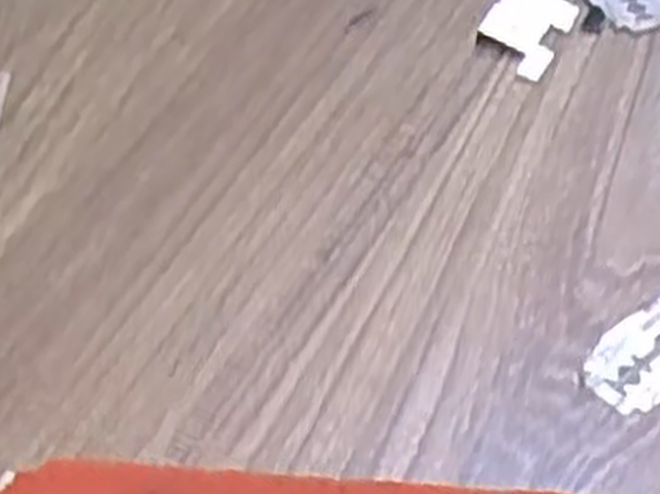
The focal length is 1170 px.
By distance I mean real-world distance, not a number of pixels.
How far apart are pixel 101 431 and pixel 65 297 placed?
41 millimetres

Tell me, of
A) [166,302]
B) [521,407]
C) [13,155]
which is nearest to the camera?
[521,407]

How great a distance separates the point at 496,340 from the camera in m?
0.267

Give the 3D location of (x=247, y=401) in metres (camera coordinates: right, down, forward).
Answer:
(-0.019, 0.035, 0.263)

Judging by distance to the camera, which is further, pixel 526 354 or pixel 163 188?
pixel 163 188

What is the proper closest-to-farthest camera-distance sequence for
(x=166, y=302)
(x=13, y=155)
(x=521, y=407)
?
(x=521, y=407), (x=166, y=302), (x=13, y=155)

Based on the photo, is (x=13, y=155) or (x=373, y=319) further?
(x=13, y=155)

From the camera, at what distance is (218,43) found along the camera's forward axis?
0.340 m

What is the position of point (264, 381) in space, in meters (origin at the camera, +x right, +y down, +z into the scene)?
(-0.015, 0.030, 0.267)

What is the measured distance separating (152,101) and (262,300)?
3.01 inches

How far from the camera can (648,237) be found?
0.922ft

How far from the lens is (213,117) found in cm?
32.2

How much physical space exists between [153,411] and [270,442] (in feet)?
0.092

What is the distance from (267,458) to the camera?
253 mm

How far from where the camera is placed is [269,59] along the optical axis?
332 mm

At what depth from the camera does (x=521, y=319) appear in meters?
0.270

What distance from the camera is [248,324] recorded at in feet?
0.910

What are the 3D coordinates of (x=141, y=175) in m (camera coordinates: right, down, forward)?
(-0.049, -0.018, 0.310)

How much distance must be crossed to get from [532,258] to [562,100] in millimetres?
54

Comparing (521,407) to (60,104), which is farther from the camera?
(60,104)

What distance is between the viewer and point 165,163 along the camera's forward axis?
0.311 m

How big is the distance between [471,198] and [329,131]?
0.146 ft

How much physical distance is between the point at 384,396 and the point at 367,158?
74 mm
